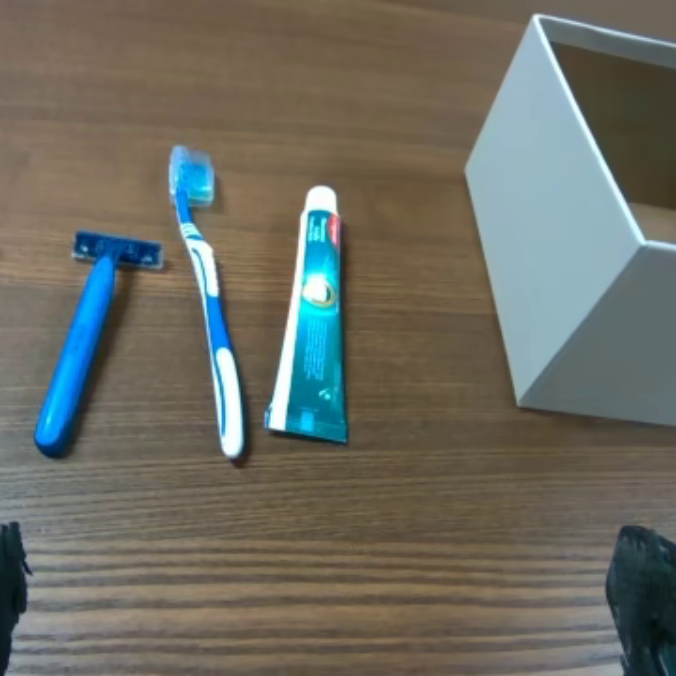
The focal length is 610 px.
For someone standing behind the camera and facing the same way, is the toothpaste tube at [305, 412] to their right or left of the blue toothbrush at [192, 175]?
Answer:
right
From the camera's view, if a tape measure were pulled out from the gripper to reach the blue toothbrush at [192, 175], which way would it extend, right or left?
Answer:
left
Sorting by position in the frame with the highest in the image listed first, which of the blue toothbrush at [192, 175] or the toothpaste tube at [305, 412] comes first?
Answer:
the blue toothbrush
